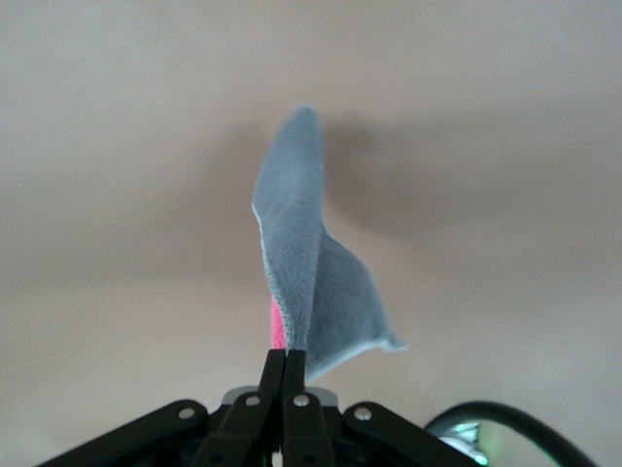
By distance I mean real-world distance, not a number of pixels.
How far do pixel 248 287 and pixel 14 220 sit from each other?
298 mm

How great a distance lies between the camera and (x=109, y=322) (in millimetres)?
525

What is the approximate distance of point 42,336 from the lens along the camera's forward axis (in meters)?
0.52

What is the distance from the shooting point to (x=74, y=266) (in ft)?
1.60

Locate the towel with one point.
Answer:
(302, 262)

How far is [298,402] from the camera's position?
11.6 cm

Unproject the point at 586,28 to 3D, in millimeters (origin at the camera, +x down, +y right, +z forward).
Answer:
(-232, 307, 420)

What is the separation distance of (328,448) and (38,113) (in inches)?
18.97

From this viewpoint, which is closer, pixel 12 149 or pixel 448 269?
pixel 12 149

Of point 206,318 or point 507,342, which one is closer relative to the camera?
point 206,318

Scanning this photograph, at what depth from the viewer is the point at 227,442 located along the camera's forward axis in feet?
0.30

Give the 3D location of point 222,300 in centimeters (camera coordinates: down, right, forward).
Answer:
(9.1, -12.8, 52.5)

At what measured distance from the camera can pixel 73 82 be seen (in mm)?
402

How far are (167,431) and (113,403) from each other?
0.59 m

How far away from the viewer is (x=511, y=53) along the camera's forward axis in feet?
1.39

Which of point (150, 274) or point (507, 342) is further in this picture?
point (507, 342)

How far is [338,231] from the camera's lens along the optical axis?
0.50 metres

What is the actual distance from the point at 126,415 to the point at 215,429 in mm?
603
